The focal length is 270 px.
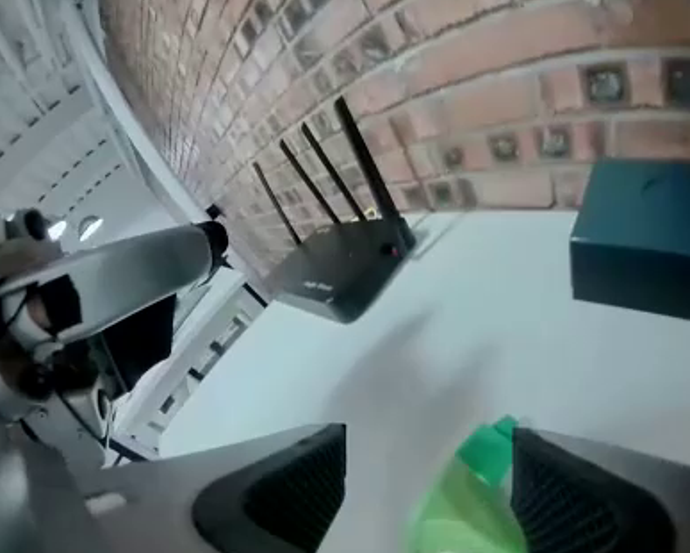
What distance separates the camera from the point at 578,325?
15.8cm

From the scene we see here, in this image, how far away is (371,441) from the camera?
203 mm

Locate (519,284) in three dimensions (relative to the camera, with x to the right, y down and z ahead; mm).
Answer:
(168, 6, 224)

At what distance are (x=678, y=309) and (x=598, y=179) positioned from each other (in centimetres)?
13.8

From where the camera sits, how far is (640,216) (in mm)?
116

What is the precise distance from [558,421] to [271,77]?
0.682 metres

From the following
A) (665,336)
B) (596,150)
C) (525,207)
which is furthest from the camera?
(525,207)

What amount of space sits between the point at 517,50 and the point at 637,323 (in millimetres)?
281

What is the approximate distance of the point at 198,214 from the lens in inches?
57.47

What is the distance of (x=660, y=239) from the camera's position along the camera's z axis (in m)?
0.096

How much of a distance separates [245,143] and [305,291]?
635 mm

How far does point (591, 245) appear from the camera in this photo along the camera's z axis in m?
0.134

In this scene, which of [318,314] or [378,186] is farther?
[318,314]

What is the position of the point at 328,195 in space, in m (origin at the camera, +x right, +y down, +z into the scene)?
(-0.043, -0.195, 0.659)

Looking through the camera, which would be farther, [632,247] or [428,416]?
[428,416]

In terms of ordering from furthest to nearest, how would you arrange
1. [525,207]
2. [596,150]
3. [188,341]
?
[188,341] > [525,207] > [596,150]

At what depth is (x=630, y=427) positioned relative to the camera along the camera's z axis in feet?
0.291

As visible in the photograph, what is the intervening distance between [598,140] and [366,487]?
390 mm

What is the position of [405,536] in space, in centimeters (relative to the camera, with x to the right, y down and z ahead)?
(2.8, 17.2, 13.3)

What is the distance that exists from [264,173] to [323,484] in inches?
34.74

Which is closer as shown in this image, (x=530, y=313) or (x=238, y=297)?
(x=530, y=313)

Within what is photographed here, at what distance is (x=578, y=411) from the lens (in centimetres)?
11.9

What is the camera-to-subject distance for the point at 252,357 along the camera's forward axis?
422 millimetres
